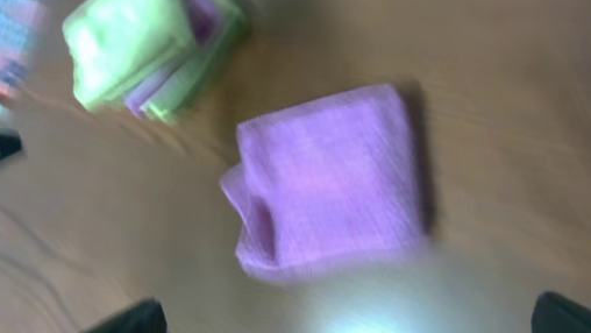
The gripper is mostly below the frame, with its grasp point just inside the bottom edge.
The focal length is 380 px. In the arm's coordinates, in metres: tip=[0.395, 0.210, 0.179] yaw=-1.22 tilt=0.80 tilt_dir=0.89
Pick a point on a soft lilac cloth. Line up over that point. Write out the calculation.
Soft lilac cloth: pixel (322, 188)
Going straight down, the gripper lands at: (469, 296)
Error right in the picture ~ -0.096 m
Error up in the picture ~ 0.078 m
Picture right, in the arm's axes = (cos(yaw), sin(yaw)) = (cos(-1.22), sin(-1.22)) = (0.344, -0.939)
Picture up, in the arm's axes = (-sin(yaw), cos(yaw)) = (0.939, 0.344)
Move = error right * picture right + error up * picture up = -0.096 * (0.344, -0.939) + 0.078 * (0.939, 0.344) = (0.040, 0.117) m
Goal = tip + move = (0.395, 0.210) + (0.040, 0.117) = (0.435, 0.327) m
Distance to move = sqrt(0.040**2 + 0.117**2) = 0.124 m
Lined up before moving (within 0.02 m)? 0.124 >= 0.02, so no
